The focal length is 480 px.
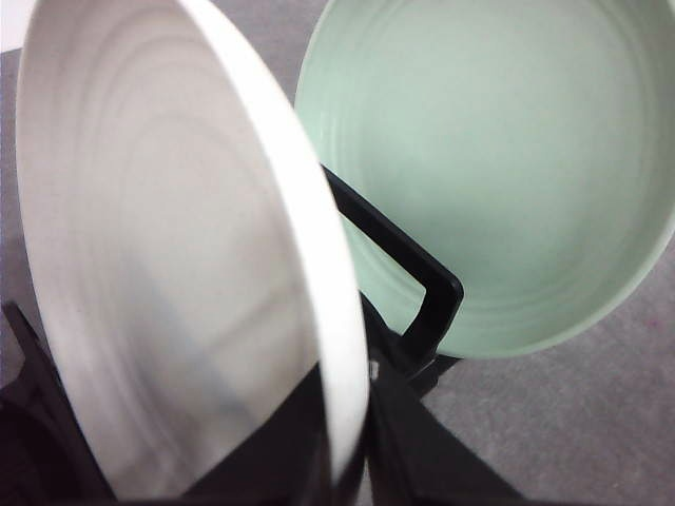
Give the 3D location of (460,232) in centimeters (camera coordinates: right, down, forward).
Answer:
(5.8, -1.1, 25.3)

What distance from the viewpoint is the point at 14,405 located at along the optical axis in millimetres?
245

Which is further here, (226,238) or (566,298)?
(566,298)

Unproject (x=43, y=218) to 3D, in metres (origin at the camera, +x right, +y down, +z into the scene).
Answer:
(-0.146, -0.016, 0.229)

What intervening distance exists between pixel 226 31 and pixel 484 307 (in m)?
0.182

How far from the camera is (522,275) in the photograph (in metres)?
0.227

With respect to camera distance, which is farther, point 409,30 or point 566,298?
point 409,30

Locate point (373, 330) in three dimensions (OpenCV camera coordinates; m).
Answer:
(0.012, 0.041, 0.250)

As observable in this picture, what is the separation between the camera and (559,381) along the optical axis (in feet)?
0.871

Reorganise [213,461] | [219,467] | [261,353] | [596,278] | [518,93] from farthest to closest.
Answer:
[518,93] → [596,278] → [213,461] → [261,353] → [219,467]

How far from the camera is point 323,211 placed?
90 mm

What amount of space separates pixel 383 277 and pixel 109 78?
16.2cm

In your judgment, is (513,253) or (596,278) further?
(513,253)

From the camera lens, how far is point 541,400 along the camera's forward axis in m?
0.258

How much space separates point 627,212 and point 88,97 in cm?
21.2

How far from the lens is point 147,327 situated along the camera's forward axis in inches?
8.00

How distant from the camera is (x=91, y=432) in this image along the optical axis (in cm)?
22.1

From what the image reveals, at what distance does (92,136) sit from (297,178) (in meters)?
0.148

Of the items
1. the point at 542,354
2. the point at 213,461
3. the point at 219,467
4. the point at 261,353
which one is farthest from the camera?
the point at 542,354

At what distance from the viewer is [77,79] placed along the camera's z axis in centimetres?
17.8

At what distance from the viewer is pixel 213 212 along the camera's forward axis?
0.504 ft

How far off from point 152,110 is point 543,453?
233 millimetres

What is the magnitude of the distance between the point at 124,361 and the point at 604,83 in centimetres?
24.2
